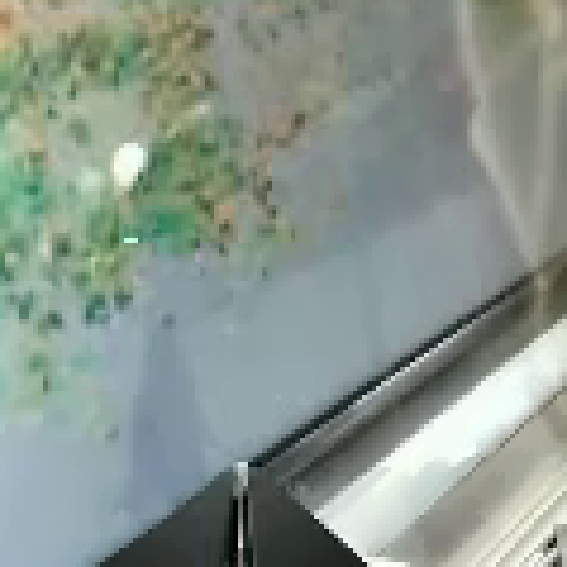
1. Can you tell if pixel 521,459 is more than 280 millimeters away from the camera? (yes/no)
Yes
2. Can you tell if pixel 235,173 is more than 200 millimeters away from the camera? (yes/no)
Yes
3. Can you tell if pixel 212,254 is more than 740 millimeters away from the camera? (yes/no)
No
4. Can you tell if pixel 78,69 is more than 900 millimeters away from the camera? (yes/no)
No
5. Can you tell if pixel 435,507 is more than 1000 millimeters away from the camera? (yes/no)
No
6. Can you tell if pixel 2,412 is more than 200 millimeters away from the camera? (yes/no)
Yes
